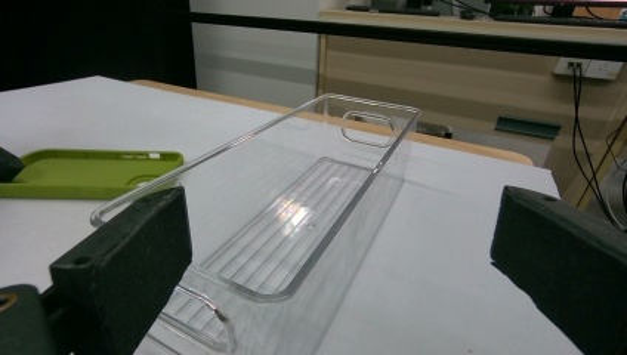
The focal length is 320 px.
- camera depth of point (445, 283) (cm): 20.8
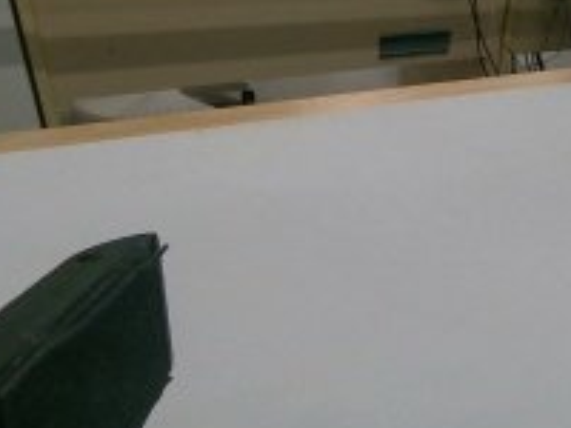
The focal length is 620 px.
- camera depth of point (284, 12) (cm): 147.7
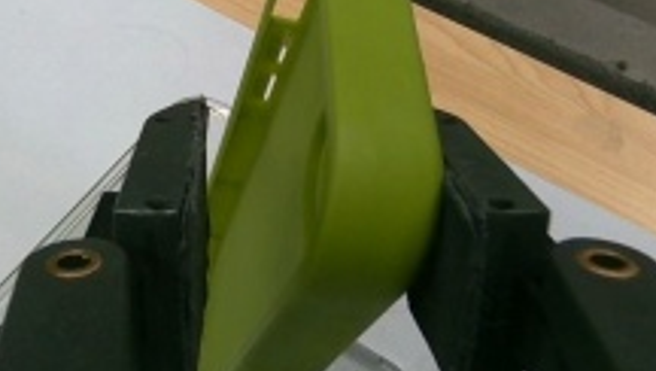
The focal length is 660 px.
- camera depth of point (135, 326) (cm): 6.6
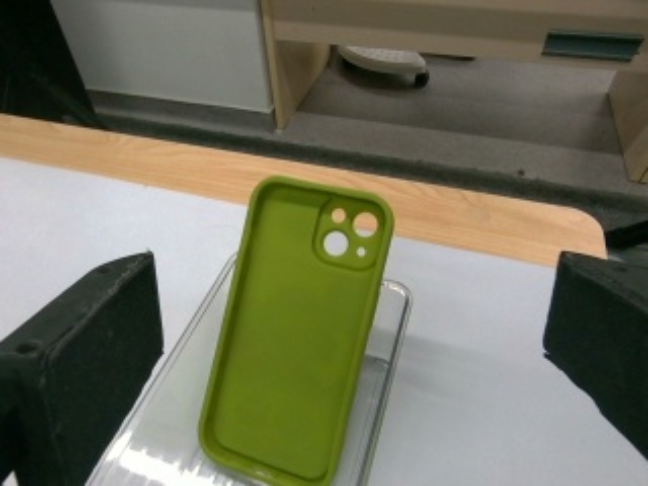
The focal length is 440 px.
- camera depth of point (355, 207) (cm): 22.9
